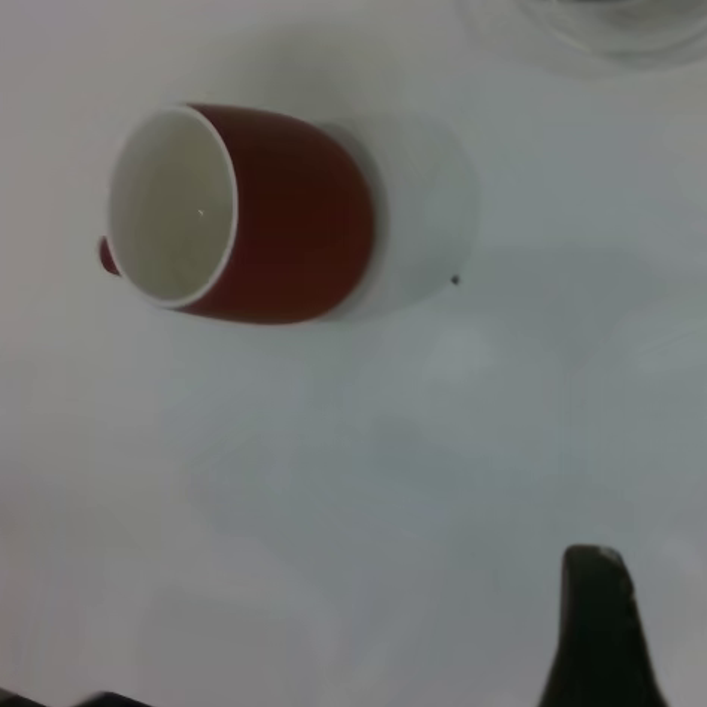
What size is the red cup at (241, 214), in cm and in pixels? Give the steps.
True size ≈ 11.2 cm
Edge pixels: (111, 192), (373, 238)
Apparent size = √((373 - 111)² + (238 - 192)²) = 266 px
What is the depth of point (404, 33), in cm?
40.6
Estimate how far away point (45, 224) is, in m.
0.55
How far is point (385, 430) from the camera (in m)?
0.42
